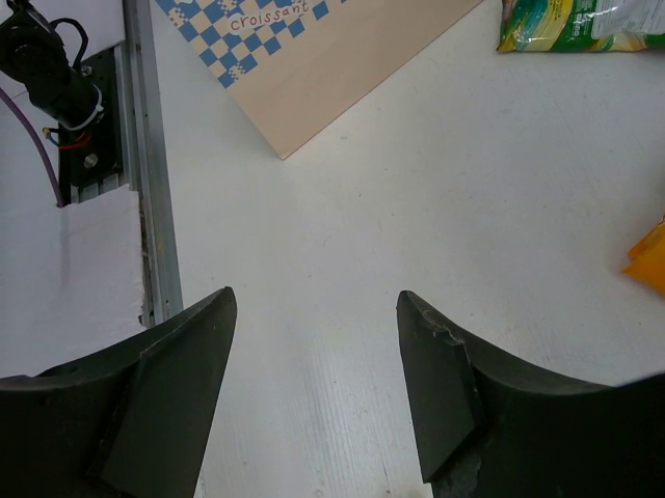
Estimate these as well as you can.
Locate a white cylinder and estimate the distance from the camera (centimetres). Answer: I don't see the white cylinder anywhere in the frame.
The surface at (141, 174) is how far from the camera? [centimetres] Answer in a sentence. Answer: Looking through the camera, the surface at (141, 174) is about 47.5 centimetres away.
